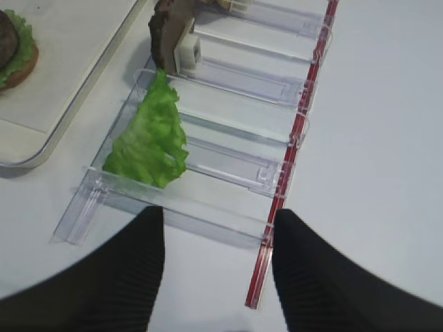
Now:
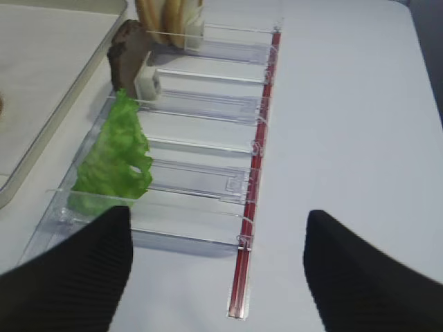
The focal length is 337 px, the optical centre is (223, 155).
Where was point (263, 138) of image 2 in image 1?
[301, 131]
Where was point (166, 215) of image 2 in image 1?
[195, 198]
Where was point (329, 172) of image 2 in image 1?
[364, 175]
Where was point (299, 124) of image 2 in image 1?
[342, 115]
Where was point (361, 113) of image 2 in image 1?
[411, 112]
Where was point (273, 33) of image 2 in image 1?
[329, 1]
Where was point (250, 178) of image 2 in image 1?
[282, 172]
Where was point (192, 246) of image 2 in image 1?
[217, 233]
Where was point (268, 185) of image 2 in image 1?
[300, 181]
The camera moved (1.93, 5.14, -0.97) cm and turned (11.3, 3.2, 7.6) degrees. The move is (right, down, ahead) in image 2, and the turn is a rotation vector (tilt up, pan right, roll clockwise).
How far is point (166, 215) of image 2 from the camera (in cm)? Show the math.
In image 1: (195, 198)
Lens distortion: small
Corrected for the turn = (195, 198) rotated by (-11.3, -3.2, -7.6) degrees = (185, 273)
Parallax in y = 273 - 215 = 58 px
Pixels from centre = 273 - 155 = 118 px
Depth = (focal length * move down - pixels from centre * move ahead) / parallax = (337 * 5.14 - 118 * (-0.97)) / 58 = (1732.18 - (-114.46)) / 58 = 1846.64 / 58 = 31.8 cm
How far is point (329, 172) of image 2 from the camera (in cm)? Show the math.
In image 1: (364, 175)
Lens distortion: small
Corrected for the turn = (364, 175) rotated by (-11.3, -3.2, -7.6) degrees = (352, 224)
Parallax in y = 224 - 172 = 52 px
Pixels from centre = 224 - 155 = 69 px
Depth = (focal length * move down - pixels from centre * move ahead) / parallax = (337 * 5.14 - 69 * (-0.97)) / 52 = (1732.18 - (-66.93)) / 52 = 1799.11 / 52 = 34.6 cm
